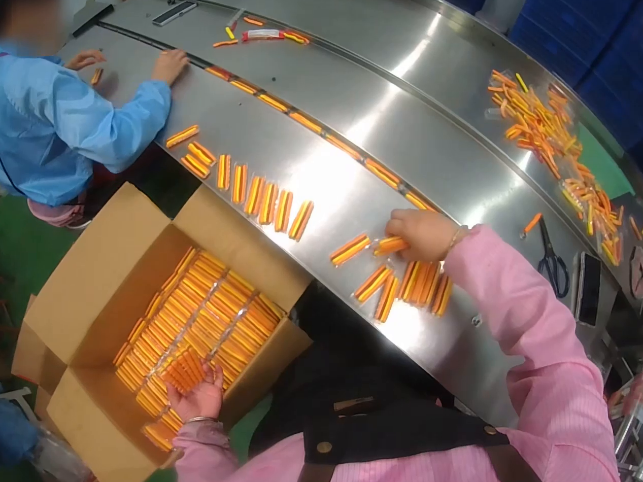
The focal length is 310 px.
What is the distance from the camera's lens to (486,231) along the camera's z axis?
1.274 ft

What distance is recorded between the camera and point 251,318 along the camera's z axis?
0.69 m

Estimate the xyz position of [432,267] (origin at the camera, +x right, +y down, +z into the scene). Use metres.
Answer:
(0.196, 0.044, 0.523)

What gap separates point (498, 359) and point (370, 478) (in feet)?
1.32

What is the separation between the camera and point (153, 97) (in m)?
0.58

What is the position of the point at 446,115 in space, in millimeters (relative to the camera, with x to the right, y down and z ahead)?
(295, -298, 649)

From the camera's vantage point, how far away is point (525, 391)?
0.29 metres

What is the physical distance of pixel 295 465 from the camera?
0.24 metres

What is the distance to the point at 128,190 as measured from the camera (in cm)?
58.3

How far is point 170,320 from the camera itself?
0.69 meters

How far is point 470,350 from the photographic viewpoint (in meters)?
0.51

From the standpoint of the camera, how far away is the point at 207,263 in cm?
73.9

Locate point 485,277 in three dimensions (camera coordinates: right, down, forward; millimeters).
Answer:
(221, 44, 375)
